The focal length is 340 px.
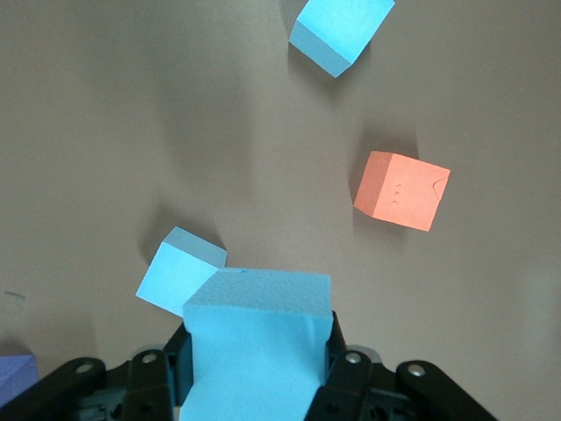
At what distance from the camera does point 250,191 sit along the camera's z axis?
0.36 meters

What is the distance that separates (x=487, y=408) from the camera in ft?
1.47

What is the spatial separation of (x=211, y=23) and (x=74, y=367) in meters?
0.32

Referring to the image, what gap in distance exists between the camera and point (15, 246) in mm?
346

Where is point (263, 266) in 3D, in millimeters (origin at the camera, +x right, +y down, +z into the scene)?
(-22, 58, 378)

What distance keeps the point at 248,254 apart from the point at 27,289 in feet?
0.77

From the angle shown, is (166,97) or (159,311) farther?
(159,311)

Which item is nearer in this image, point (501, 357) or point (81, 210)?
point (81, 210)

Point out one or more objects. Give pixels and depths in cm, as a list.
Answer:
- light blue block (257, 346): 13.0 cm

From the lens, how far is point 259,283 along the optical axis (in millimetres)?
153

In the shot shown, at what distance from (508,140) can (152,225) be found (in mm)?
403

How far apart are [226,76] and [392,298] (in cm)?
30.7

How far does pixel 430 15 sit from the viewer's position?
13.49 inches

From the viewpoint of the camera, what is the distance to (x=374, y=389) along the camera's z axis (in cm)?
10.2

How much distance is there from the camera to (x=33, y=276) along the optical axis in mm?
354

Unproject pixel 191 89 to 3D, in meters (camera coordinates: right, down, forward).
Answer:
(-0.090, -0.123, 0.333)

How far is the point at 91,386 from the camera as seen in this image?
10.3cm
